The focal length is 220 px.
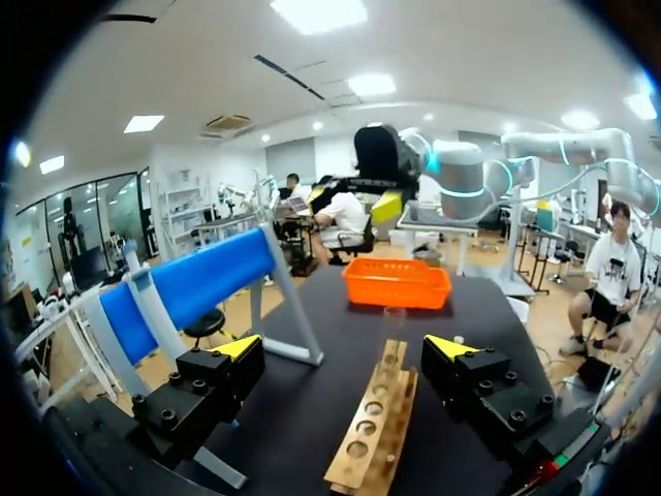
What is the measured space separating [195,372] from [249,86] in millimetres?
3247

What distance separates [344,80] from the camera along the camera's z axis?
2261 mm

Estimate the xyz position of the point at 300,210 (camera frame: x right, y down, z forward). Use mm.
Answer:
(-505, -597, 2655)

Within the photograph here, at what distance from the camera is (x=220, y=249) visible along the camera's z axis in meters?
0.25

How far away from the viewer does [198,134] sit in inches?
129.84

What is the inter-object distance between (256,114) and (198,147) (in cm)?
184.6

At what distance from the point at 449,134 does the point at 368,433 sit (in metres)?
5.74

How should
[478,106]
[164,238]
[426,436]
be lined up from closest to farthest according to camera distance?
[426,436], [478,106], [164,238]

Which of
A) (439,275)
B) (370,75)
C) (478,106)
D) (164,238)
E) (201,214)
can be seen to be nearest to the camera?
(439,275)

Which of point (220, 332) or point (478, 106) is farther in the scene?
point (478, 106)

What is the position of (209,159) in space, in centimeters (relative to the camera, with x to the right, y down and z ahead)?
(-311.5, -234.0, 413.4)

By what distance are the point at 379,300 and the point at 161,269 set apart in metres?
0.52

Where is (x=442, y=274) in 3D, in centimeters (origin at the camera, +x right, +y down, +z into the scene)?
(31.1, 4.9, 62.0)

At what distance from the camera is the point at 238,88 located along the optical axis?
6.557 ft

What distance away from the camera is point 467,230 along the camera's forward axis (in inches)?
63.79

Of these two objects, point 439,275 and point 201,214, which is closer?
point 439,275

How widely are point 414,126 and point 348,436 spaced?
548.3 cm

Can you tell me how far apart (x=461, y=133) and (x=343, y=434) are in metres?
5.84

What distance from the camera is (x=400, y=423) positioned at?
0.732 feet

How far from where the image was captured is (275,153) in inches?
223.44

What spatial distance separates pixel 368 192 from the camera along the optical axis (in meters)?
0.31

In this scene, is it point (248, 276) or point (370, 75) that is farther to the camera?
point (370, 75)

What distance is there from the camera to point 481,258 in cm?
297.1
